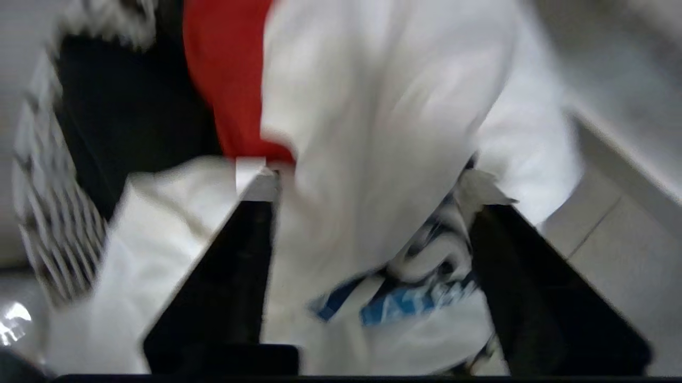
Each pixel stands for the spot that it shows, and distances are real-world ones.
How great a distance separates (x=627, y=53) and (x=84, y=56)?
1.649ft

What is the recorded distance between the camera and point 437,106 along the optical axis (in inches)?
6.60

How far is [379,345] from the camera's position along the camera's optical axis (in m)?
0.209

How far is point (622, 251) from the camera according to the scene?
1.891 ft

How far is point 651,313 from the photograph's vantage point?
1.900ft

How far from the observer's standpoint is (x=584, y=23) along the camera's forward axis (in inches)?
14.30

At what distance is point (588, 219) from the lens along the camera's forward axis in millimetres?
576

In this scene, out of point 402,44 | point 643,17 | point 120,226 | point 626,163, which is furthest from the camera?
point 626,163

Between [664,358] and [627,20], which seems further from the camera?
[664,358]

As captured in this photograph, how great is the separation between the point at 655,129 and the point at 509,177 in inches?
14.67

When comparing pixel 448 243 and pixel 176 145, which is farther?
pixel 176 145

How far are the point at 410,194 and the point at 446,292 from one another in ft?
0.206

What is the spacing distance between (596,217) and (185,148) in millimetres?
639

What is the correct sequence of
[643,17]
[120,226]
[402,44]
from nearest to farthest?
1. [402,44]
2. [120,226]
3. [643,17]

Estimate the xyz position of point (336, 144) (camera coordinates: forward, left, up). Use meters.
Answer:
(0.172, 0.003, 0.023)

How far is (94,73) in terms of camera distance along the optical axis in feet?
0.779

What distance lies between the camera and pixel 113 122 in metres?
0.239

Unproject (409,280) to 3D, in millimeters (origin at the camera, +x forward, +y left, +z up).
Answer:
(176, -35, -45)

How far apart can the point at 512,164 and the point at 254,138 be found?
6.14 inches

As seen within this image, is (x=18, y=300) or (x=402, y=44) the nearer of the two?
(x=402, y=44)

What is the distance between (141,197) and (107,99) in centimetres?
7.3

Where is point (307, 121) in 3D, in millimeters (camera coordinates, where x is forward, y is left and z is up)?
(176, 17, 35)

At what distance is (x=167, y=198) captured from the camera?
225 mm
